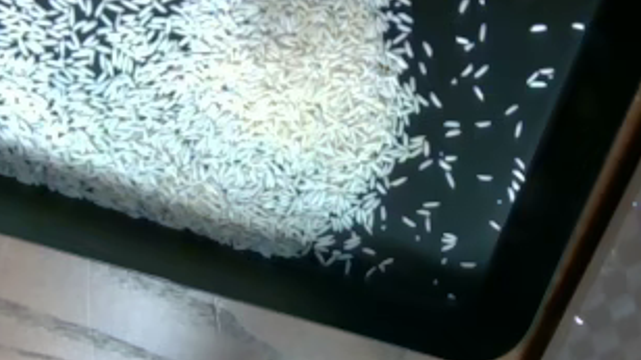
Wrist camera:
Query: Find the depth of the point at x=319, y=267.
Result: ~28.8 centimeters
Query: What's the distance from my viewpoint to the point at x=82, y=242?
Result: ~26.1 centimeters
Query: From the camera, how far is the point at x=592, y=67?
Result: ~27.3 centimeters
Query: Distance between the point at x=136, y=100 and the point at x=288, y=300 please
Result: ~9.8 centimeters
Query: Please tell me the depth of the point at x=136, y=100 as seen from the camera.
Result: ~26.9 centimeters
Query: Please report the distance between the lens and the point at x=15, y=167.
Result: ~27.0 centimeters
Query: Estimate depth: the point at x=381, y=288.
Result: ~29.3 centimeters
Query: please estimate depth for the point at x=288, y=300
Result: ~27.5 centimeters
